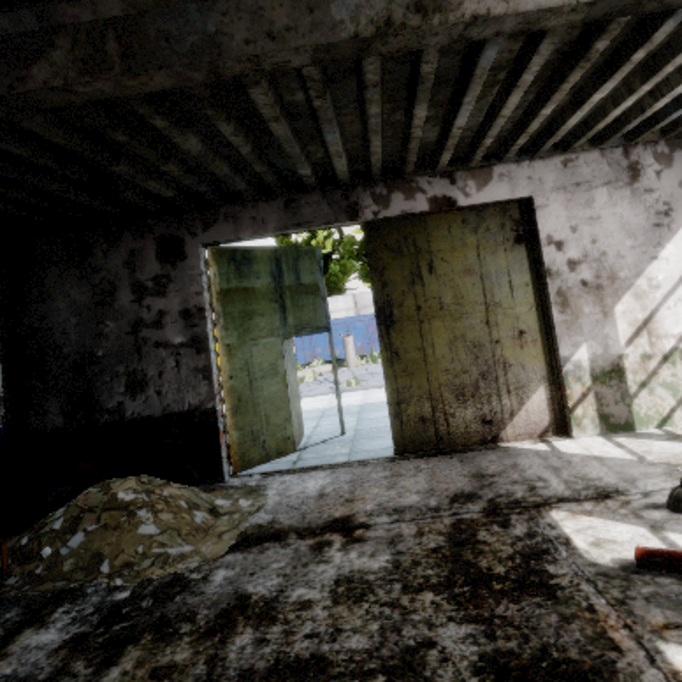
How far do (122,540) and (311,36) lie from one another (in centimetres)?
593

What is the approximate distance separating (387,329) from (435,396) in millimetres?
1334

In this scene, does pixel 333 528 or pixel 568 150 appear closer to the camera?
pixel 333 528

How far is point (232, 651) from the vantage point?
15.3 ft

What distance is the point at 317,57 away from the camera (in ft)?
10.3

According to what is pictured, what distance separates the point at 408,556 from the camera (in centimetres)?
583

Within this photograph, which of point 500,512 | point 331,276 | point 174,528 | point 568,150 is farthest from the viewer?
point 331,276

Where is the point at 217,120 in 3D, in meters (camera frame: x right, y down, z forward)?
(-1.24, -2.22, 5.41)

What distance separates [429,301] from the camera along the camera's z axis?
9341 millimetres

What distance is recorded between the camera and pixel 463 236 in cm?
923

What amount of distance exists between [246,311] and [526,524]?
590cm

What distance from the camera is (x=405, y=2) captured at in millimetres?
2880

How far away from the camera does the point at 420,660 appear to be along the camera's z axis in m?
4.20

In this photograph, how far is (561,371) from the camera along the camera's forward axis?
355 inches

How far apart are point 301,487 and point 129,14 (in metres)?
6.90

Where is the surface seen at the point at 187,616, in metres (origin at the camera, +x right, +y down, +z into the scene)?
(-1.33, 2.35, 5.32)

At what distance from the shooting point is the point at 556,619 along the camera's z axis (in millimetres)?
4416

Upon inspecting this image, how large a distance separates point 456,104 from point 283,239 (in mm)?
34458

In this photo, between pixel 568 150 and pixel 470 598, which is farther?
pixel 568 150

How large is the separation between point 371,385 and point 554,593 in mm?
14597

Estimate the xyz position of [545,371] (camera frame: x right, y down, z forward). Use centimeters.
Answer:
(335, 46, 927)

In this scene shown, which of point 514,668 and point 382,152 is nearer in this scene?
point 514,668

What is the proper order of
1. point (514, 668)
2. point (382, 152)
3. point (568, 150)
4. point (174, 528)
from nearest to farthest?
1. point (514, 668)
2. point (174, 528)
3. point (382, 152)
4. point (568, 150)
